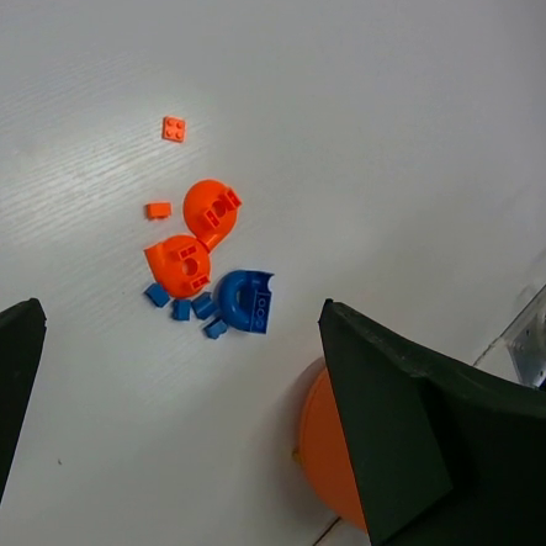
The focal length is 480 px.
Find: distance between gripper tips and the small blue brick at pixel <154, 292>. Measure in centimetres. Answer in JSON.
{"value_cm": 19.8}
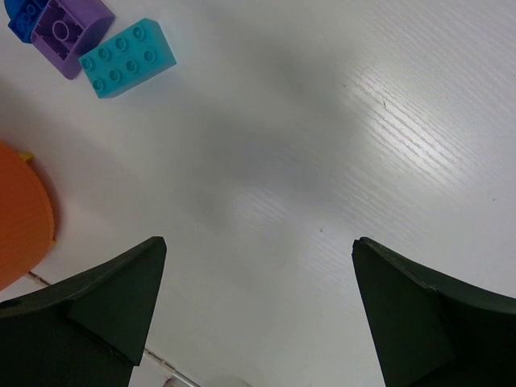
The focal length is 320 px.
Find: distance between gripper tips and the small blue brick at pixel <137, 54>. Measure in centimetres. Answer in JSON.
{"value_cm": 16.9}
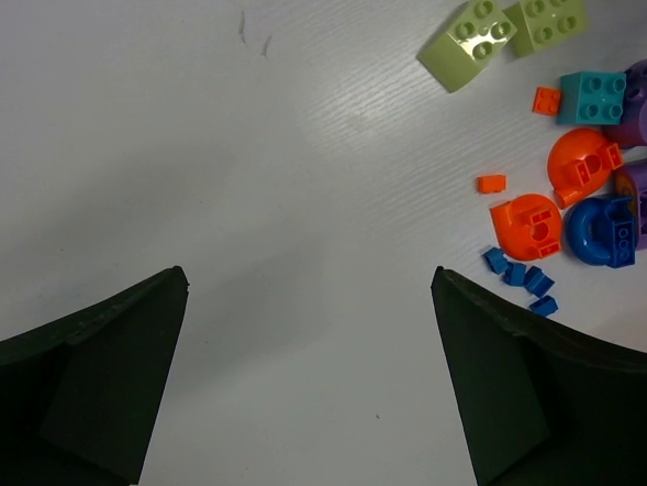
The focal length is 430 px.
Find: distance between gripper tips and the purple lego at pixel <646, 125>. Measure in centimetres. Answer in JSON.
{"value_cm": 24.5}
